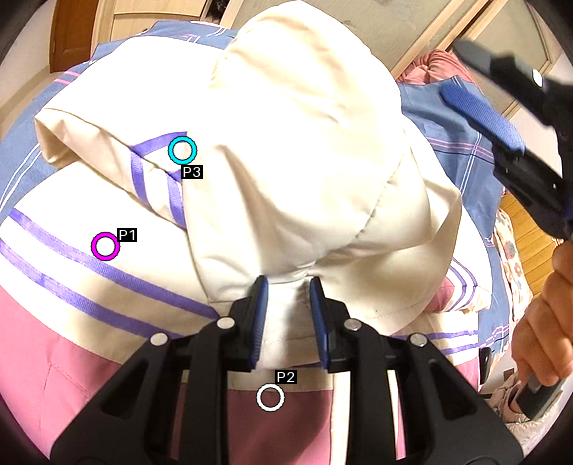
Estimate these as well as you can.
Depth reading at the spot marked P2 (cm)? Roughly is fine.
8 cm

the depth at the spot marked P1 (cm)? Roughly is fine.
8 cm

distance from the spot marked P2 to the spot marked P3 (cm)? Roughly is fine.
14 cm

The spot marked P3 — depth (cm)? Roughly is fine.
11 cm

